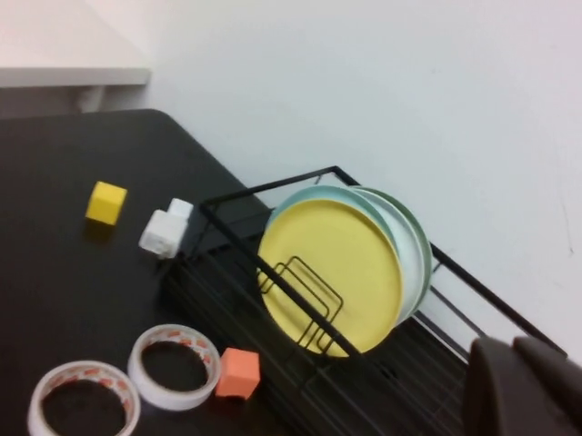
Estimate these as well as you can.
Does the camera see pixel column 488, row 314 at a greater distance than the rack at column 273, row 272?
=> Yes
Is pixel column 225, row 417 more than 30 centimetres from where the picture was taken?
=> Yes
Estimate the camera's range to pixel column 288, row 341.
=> Around 66 centimetres.
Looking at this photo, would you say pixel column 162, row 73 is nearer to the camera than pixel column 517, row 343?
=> No
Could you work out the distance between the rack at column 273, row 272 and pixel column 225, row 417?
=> About 15 centimetres apart.
